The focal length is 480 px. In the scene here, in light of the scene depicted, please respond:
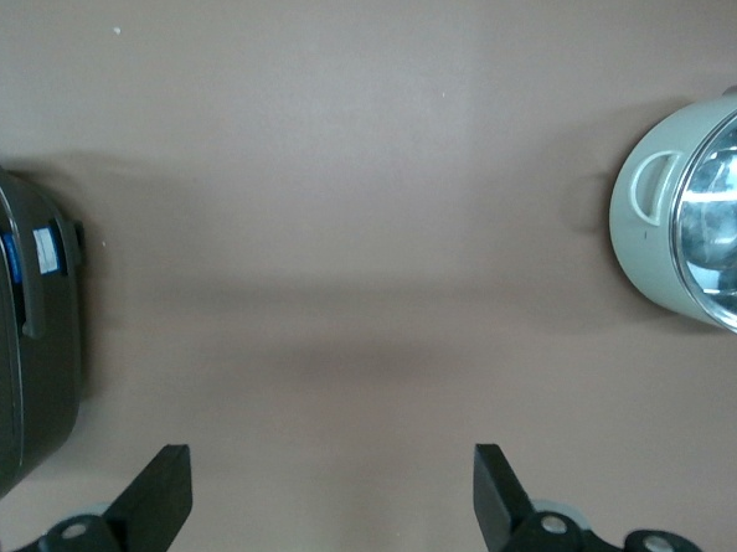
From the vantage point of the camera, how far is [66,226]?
1.749 ft

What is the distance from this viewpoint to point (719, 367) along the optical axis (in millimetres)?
609

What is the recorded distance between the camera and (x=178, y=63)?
54.2cm

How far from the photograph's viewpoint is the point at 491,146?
0.56m

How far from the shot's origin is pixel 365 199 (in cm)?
57.0

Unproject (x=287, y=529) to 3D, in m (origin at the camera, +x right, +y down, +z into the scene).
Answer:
(-0.110, 0.342, 0.646)

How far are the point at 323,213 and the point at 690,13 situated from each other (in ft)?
1.54

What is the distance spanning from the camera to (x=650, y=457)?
24.74 inches

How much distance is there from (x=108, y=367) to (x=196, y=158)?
0.29 m

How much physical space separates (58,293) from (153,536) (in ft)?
1.58

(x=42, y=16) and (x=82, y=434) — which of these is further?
(x=82, y=434)

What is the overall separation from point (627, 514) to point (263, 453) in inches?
19.34

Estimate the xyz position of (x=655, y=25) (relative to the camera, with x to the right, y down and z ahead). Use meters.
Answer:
(0.323, -0.282, 0.537)

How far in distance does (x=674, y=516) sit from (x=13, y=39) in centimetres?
101.0

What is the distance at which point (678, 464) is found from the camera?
630 mm

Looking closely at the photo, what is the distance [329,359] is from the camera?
605 mm

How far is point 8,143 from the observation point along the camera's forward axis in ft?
1.82

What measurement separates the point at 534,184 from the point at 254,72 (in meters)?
0.35

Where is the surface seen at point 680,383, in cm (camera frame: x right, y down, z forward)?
(39.7, 13.7, 61.2)

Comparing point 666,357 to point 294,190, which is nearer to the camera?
point 294,190

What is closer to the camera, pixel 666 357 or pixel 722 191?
pixel 722 191
